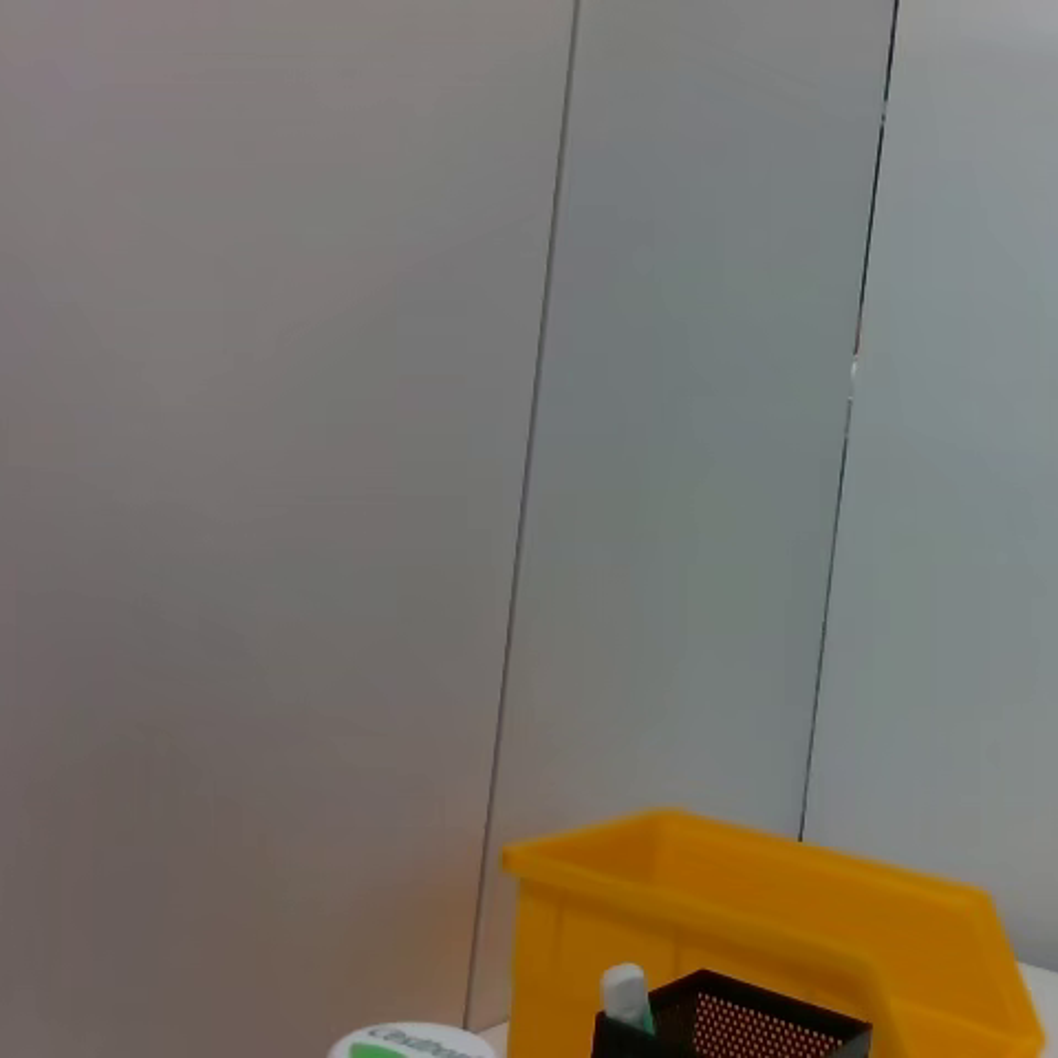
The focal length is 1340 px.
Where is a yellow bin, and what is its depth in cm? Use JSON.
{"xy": [768, 926], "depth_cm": 54.1}
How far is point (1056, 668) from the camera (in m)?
0.979
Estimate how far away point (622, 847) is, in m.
0.683
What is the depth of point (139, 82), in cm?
46.1
